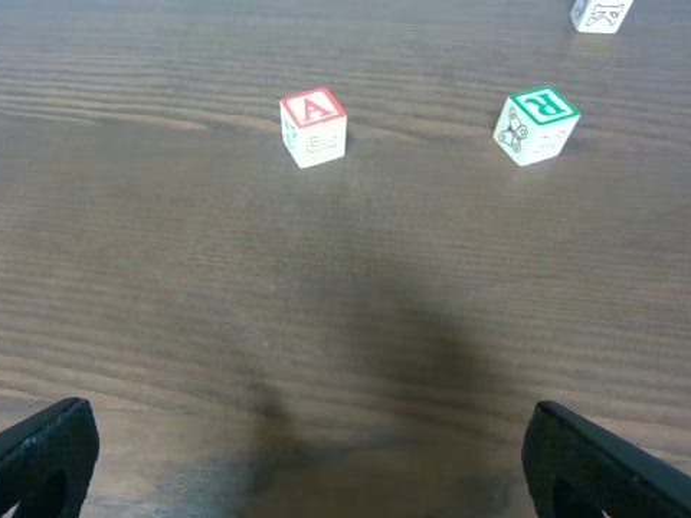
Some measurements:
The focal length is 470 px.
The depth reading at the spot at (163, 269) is twenty-three centimetres.
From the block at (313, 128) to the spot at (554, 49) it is twenty-two centimetres.
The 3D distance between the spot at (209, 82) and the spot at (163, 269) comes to sixteen centimetres.
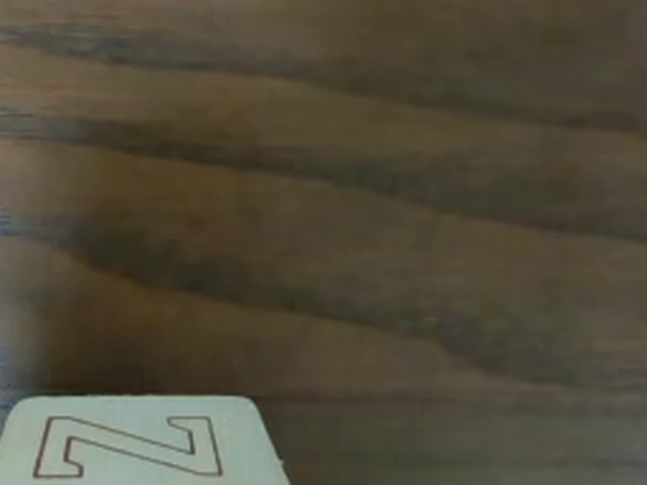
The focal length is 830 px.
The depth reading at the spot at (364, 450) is eleven centimetres.
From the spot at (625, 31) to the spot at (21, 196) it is eight centimetres.
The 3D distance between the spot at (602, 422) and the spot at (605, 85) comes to five centimetres.
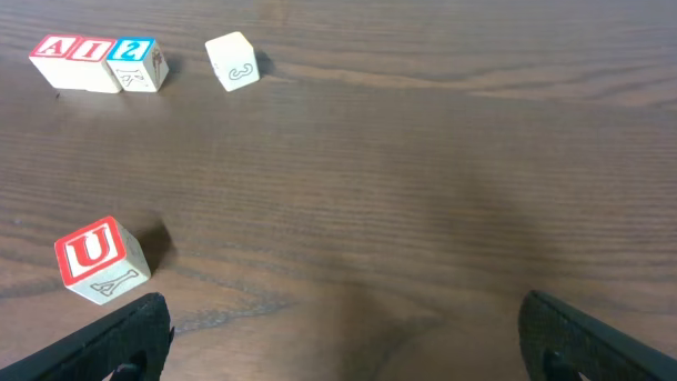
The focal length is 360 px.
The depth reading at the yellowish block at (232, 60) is twenty-eight centimetres.
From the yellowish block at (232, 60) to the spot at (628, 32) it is thirty-seven centimetres.
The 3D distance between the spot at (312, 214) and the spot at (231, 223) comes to five centimetres.
